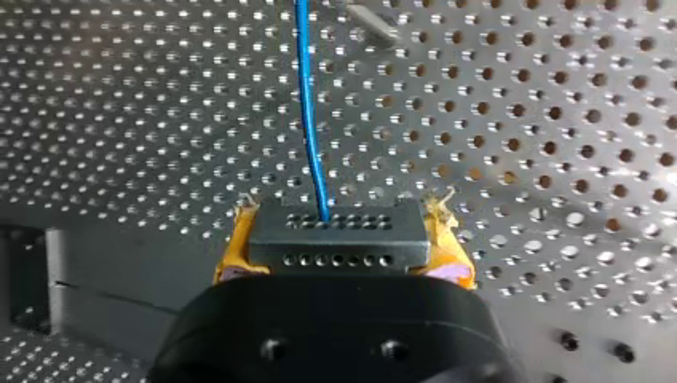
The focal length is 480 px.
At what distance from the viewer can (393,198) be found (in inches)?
13.17

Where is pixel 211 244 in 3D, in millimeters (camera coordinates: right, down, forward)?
(-100, 31, 372)

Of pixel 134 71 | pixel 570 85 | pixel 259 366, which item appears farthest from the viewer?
pixel 134 71

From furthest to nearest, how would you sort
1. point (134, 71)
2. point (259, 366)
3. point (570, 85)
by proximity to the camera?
point (134, 71), point (570, 85), point (259, 366)

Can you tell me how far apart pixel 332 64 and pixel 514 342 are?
22.3 centimetres

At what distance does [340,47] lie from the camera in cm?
31.7

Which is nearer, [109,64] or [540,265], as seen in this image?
[540,265]

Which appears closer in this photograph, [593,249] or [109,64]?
[593,249]

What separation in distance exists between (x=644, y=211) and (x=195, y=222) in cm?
30.6

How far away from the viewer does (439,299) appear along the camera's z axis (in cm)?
8.4

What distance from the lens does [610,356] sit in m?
0.305

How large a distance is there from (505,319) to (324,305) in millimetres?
274

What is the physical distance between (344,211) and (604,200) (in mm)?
233

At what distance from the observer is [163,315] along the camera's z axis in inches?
15.68

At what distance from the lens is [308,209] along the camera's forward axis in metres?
0.120

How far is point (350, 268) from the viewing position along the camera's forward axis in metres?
0.110

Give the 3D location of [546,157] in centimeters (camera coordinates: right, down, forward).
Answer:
(12.7, -2.9, 29.7)

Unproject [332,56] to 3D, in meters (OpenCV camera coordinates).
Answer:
(-0.005, -0.099, 0.320)

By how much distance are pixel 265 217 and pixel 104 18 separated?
13.50 inches

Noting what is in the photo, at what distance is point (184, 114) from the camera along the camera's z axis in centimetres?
37.4

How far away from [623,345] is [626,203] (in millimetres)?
90

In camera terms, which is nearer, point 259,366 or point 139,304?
point 259,366

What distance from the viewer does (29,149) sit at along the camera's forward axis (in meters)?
0.414
